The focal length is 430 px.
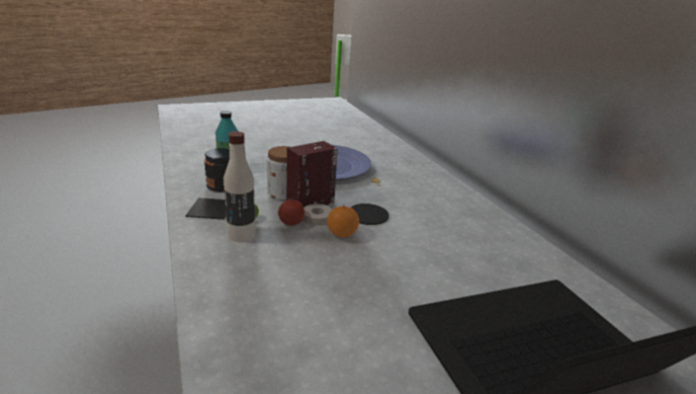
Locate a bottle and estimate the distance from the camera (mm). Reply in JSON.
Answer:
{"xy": [239, 192], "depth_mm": 863}

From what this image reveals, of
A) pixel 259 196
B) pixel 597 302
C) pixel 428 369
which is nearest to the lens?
pixel 428 369

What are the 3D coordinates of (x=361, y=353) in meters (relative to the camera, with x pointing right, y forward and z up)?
(0.020, 0.672, -0.241)

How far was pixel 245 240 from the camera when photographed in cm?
91.9

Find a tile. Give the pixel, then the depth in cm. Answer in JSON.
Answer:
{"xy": [208, 208], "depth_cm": 102.4}

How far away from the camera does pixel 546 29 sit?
0.99m

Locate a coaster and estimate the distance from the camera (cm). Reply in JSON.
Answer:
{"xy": [371, 213], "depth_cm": 105.8}

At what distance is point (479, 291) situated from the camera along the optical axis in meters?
0.83

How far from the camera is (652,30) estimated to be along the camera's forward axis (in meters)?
0.78

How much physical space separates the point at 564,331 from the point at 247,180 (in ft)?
2.06

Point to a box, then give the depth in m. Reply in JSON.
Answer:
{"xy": [311, 173], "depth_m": 1.017}

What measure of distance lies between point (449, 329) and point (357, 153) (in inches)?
29.94

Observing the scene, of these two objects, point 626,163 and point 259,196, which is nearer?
point 626,163

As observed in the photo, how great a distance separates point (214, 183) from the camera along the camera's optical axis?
1.09m

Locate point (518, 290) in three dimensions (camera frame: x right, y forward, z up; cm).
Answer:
(31.7, 81.8, -17.5)

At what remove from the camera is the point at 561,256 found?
3.136ft

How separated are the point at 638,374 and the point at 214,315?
2.128ft

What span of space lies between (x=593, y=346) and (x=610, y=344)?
32mm

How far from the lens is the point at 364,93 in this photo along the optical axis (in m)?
1.90

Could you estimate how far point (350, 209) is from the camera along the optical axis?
0.94 meters

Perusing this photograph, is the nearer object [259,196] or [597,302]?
[597,302]
